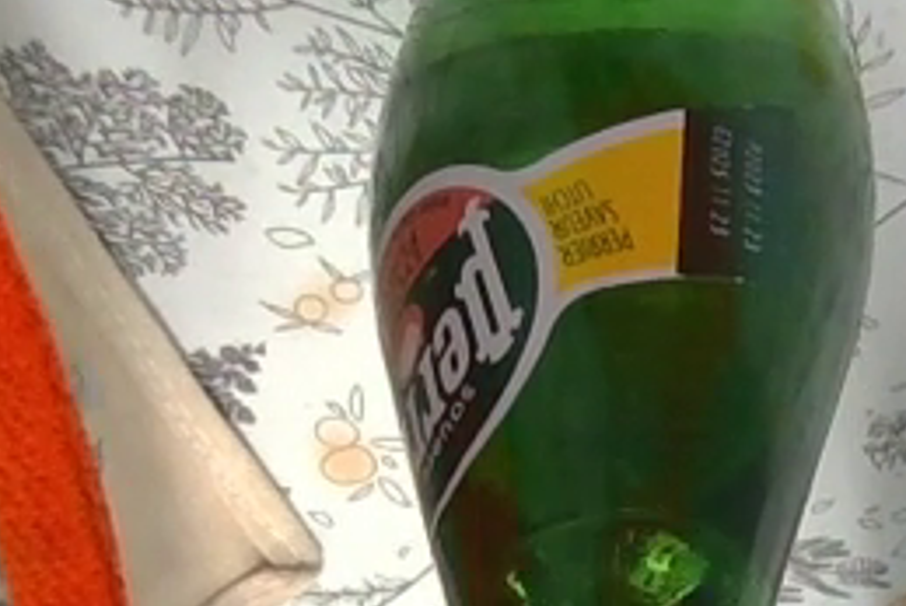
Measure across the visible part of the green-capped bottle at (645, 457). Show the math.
True span ≈ 4.2 cm
Endpoints: (414, 457), (816, 457)
Span in pixels = 816 − 414 = 402 px
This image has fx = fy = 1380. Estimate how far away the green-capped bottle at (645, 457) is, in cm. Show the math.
Distance from the camera = focal length × true span ÷ span in pixels = 1380 × 4.2 ÷ 402 = 14.4 cm
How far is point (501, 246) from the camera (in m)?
0.141
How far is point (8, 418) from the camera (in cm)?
14.7
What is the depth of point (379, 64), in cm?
26.3
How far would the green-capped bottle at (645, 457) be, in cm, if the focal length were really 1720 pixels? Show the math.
Distance from the camera = focal length × true span ÷ span in pixels = 1720 × 4.2 ÷ 402 = 18.0 cm
